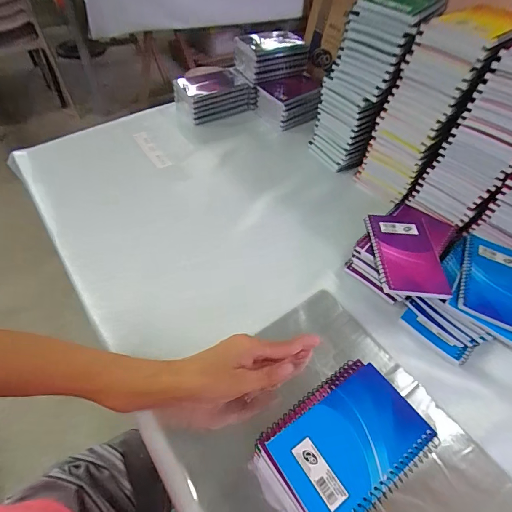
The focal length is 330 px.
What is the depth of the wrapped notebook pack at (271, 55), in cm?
72.8
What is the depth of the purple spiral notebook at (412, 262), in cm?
43.6
